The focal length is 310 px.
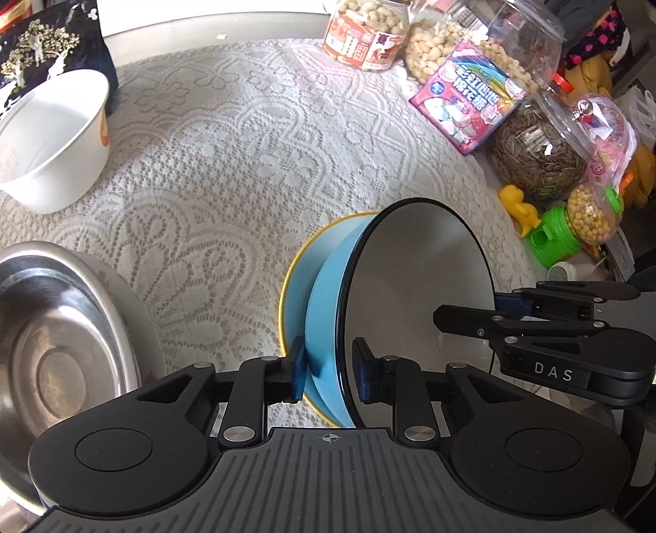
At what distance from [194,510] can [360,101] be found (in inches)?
17.28

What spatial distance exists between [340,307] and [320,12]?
1.880 meters

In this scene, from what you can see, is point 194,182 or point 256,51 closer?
point 194,182

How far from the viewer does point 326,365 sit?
0.117m

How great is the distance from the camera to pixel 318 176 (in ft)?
0.992

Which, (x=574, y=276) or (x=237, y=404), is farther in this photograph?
(x=574, y=276)

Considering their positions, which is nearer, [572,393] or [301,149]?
[572,393]

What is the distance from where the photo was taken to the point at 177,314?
0.712 feet

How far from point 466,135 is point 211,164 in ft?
1.120

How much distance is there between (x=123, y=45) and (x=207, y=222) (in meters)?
1.403

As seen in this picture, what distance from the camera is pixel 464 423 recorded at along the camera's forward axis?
0.223 feet

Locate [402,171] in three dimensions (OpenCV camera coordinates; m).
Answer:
(0.087, -0.116, 0.342)

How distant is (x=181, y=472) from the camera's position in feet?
0.146

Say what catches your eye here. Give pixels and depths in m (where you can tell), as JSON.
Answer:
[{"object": "tub", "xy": [49, 139]}, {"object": "steel basin", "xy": [53, 349]}, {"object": "lace cloth", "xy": [245, 163]}, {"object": "bag", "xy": [44, 57]}, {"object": "packet", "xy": [468, 98], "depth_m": 0.354}, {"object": "plate", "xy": [292, 295]}]

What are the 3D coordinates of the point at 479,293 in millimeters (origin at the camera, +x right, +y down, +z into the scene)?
(98, 15, 182)

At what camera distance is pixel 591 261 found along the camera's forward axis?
16.12 inches

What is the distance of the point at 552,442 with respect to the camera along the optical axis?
4.7 centimetres

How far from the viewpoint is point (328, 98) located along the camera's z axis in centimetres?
35.8
